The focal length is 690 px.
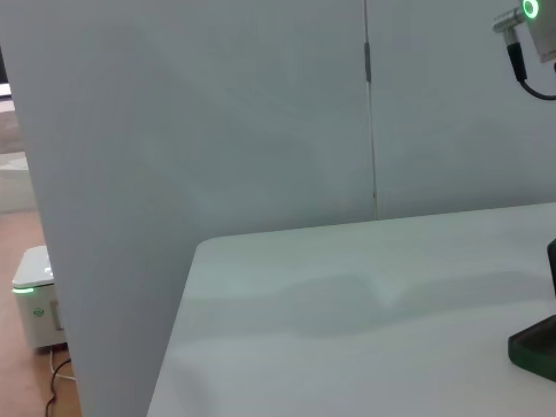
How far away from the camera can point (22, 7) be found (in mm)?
696

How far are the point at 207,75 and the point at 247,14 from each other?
0.074 metres

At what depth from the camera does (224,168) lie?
764mm

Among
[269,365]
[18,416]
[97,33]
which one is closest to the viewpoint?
[269,365]

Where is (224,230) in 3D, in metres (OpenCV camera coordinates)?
(-0.060, 0.025, 0.786)

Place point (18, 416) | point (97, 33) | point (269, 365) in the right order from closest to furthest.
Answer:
point (269, 365) < point (97, 33) < point (18, 416)

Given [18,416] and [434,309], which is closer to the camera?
[434,309]

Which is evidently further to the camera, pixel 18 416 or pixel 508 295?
pixel 18 416

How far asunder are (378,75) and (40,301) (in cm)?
155.3

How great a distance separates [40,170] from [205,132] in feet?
0.584

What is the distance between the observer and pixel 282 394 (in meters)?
0.468

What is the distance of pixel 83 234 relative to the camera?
0.773 m

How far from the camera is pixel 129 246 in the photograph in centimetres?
78.2

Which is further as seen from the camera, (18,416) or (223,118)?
(18,416)

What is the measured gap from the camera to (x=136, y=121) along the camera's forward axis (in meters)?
0.740

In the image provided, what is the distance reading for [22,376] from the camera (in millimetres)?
1926

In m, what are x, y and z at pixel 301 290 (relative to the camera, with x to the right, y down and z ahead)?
(0.021, 0.073, 0.623)

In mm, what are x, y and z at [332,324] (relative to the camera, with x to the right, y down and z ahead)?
(44, 94, 558)

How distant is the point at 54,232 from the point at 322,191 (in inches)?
11.76

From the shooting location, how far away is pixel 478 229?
742 millimetres

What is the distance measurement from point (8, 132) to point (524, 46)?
3.778 metres

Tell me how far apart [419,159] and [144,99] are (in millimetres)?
311

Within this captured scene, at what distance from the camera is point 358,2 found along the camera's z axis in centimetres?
72.4
